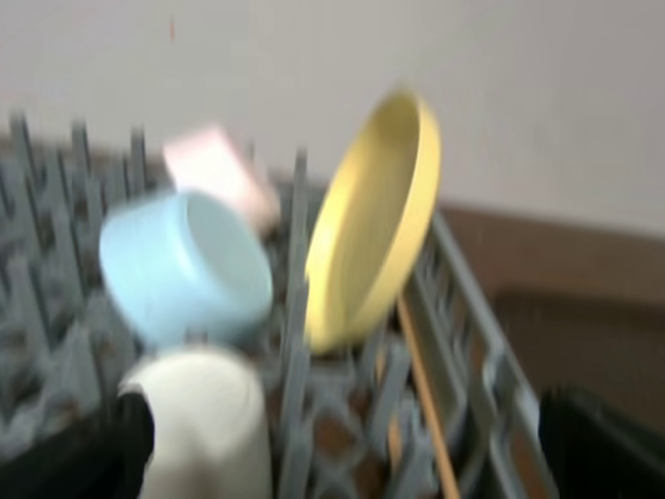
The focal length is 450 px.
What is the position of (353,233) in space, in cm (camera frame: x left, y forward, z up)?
(-1.6, 34.3, 1.2)

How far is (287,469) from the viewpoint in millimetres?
192

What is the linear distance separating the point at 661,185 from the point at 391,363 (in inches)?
23.42

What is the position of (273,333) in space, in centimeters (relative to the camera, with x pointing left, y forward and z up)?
(4.6, 35.5, -6.6)

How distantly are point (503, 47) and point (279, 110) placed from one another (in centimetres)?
28.6

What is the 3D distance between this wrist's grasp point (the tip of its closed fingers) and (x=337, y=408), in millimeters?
213

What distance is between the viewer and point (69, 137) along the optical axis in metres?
0.606

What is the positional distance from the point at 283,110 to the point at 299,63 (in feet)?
0.202

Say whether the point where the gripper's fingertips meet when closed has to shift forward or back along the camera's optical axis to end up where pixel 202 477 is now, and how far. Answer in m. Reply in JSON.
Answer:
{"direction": "forward", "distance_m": 0.064}

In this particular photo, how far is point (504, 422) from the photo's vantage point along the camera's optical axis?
0.226 meters

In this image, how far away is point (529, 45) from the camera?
53.5 cm

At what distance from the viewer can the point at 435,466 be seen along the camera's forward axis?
0.273 meters

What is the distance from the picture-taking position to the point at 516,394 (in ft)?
0.738

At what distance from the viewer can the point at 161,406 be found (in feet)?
0.558

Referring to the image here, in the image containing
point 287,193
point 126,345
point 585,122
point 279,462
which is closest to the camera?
point 279,462

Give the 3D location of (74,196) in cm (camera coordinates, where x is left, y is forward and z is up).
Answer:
(26.8, 46.9, 5.5)

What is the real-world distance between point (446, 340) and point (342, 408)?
3.28 inches

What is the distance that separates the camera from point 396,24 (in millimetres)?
528

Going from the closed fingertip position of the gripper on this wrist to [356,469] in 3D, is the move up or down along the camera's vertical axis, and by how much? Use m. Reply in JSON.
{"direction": "down", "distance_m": 0.101}

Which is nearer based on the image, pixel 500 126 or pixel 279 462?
pixel 279 462

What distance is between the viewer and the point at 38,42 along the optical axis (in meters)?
0.545

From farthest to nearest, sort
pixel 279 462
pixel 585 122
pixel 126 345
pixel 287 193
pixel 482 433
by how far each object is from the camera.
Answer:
pixel 585 122, pixel 287 193, pixel 126 345, pixel 279 462, pixel 482 433

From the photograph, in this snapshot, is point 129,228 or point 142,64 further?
point 142,64

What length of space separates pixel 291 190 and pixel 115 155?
26.0cm

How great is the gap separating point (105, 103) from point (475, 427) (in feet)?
1.881

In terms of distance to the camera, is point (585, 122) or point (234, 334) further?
point (585, 122)

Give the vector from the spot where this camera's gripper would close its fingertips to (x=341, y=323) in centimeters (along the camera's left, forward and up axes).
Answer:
(-0.5, 17.2, -1.0)
